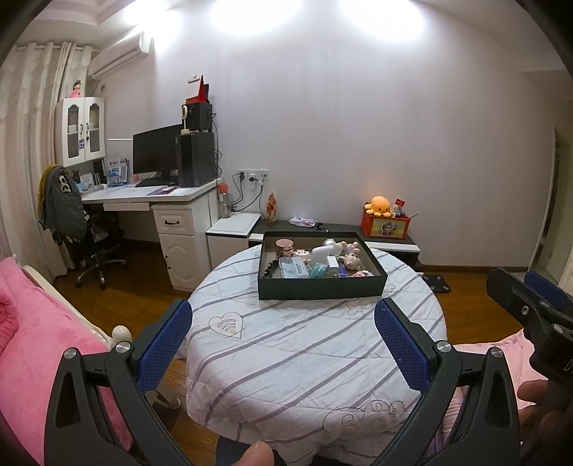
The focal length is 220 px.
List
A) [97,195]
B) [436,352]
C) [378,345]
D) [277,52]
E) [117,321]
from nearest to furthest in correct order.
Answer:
[436,352], [378,345], [117,321], [277,52], [97,195]

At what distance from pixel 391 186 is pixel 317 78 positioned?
0.987 meters

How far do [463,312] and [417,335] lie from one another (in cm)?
182.2

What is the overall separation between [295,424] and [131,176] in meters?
2.284

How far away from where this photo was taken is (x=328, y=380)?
27.1 cm

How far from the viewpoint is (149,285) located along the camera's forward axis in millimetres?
1510

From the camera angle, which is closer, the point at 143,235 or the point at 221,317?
the point at 221,317

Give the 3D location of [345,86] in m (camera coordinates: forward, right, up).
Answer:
(1.276, 0.464, 1.078)

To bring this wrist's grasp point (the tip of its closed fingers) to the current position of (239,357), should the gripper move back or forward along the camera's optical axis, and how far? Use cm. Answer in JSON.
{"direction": "forward", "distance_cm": 18.0}

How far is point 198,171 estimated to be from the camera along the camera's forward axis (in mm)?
1366

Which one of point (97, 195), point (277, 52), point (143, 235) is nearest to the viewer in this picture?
point (277, 52)

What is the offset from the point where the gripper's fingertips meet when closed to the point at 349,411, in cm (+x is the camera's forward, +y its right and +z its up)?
(9.0, 9.4, -20.6)

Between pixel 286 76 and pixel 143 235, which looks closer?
pixel 286 76

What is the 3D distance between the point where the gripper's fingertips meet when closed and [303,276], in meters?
0.349

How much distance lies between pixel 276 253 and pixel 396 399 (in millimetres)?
441

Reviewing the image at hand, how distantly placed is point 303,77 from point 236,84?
0.505 metres

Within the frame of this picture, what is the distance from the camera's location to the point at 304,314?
0.408 metres

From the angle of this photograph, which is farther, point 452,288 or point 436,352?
point 452,288

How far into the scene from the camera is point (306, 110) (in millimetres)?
1394

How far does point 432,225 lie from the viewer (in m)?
1.576

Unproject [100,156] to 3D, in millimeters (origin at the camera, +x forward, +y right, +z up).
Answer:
(1648, -1938, 850)

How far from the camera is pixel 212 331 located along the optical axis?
357 mm

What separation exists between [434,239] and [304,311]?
1787mm

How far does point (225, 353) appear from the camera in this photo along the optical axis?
31.5 cm

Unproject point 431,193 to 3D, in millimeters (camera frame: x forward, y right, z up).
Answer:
(1480, 1226, 345)

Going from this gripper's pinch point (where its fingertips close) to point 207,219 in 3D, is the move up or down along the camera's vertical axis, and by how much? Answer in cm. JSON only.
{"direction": "up", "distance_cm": 14.7}

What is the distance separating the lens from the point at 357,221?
5.474 ft
